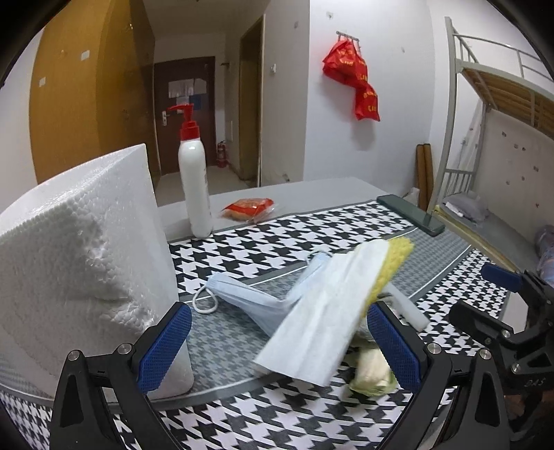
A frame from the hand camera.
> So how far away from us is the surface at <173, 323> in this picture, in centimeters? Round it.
roughly 9 centimeters
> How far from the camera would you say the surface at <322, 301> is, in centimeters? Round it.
roughly 14 centimeters
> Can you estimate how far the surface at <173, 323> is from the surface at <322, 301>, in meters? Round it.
roughly 0.10 meters
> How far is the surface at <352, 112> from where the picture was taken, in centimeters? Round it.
roughly 124 centimeters
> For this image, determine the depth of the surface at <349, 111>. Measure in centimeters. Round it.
roughly 123 centimeters
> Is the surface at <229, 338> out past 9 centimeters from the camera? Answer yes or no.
yes
